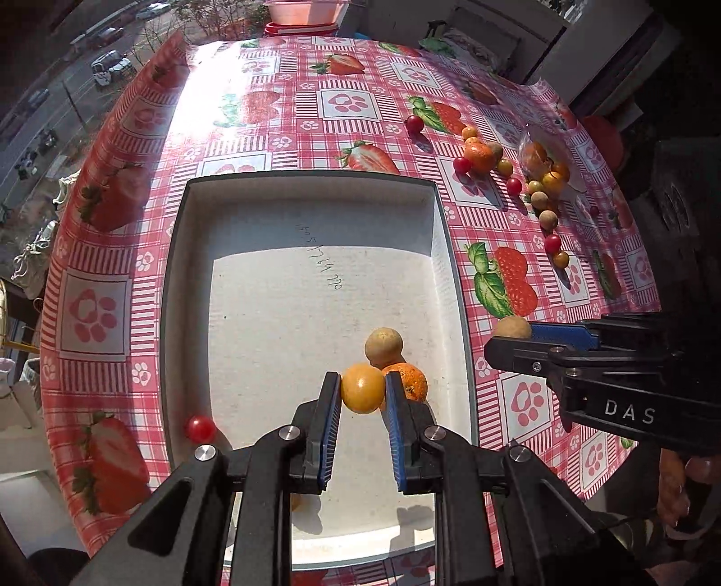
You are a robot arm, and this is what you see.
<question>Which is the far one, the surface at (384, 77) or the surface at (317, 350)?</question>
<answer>surface at (384, 77)</answer>
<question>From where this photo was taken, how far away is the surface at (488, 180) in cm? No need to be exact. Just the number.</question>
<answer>28</answer>
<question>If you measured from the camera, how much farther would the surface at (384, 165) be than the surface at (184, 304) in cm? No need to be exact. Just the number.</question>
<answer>8</answer>
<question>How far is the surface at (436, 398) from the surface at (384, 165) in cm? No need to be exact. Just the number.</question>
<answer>22</answer>
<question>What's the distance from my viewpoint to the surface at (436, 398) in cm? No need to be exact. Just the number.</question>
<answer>20</answer>
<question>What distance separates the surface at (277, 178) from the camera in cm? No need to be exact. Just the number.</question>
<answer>19</answer>
